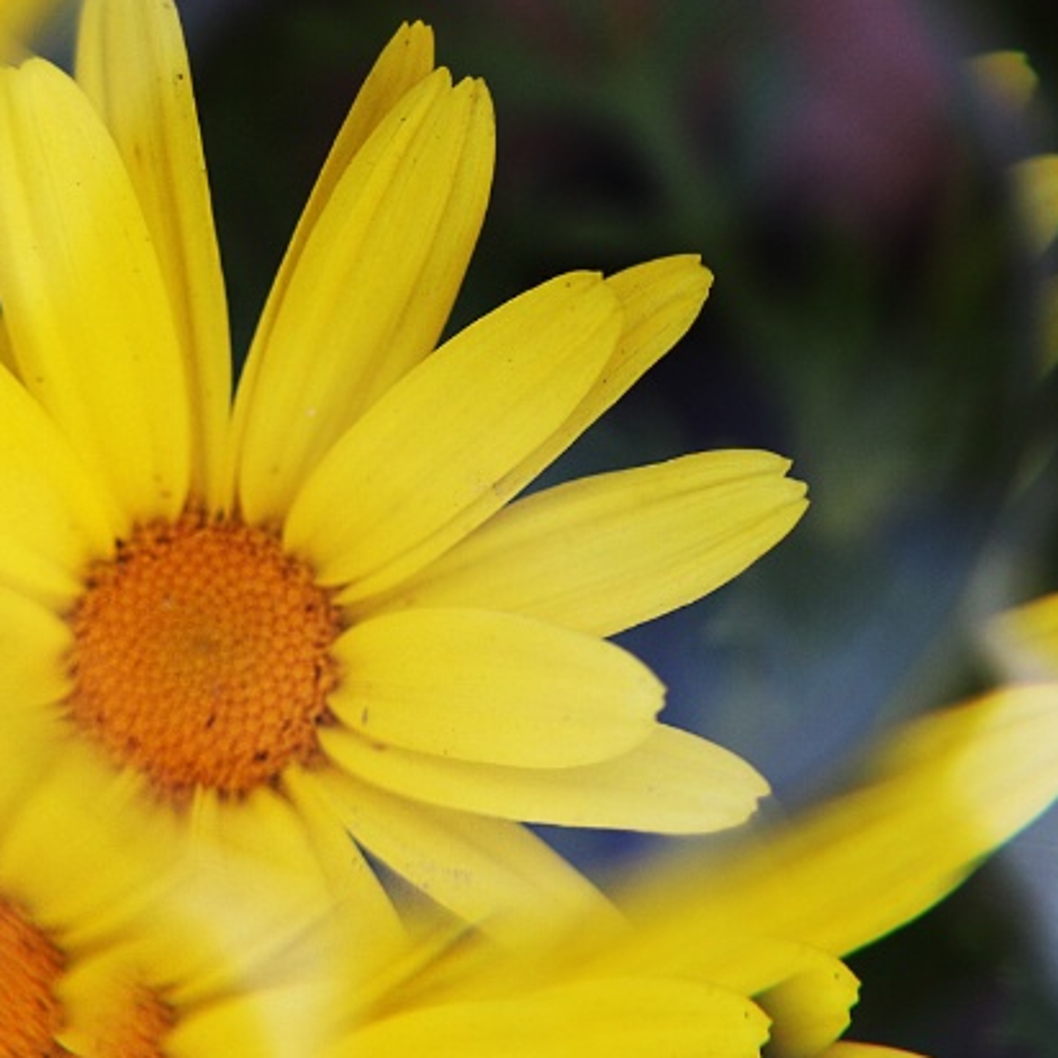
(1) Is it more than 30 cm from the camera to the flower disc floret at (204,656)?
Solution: no
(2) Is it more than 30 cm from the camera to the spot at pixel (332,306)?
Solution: no
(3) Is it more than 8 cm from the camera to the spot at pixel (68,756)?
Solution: yes
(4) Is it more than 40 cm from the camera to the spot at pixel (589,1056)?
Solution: no
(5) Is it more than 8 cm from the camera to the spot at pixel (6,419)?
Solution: yes
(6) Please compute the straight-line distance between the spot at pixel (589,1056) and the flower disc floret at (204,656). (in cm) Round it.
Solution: approximately 3 cm
